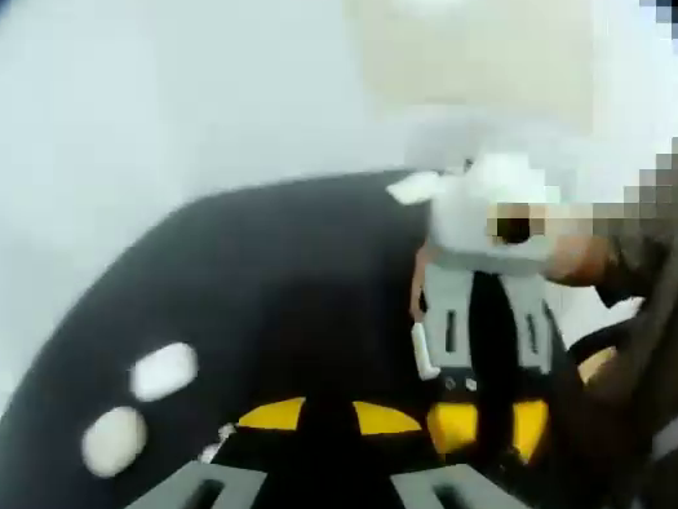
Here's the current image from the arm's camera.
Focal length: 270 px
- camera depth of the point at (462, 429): 10.4 cm.
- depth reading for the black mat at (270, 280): 29.5 cm.
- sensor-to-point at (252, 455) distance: 6.1 cm.
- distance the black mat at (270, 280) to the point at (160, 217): 52.6 cm.
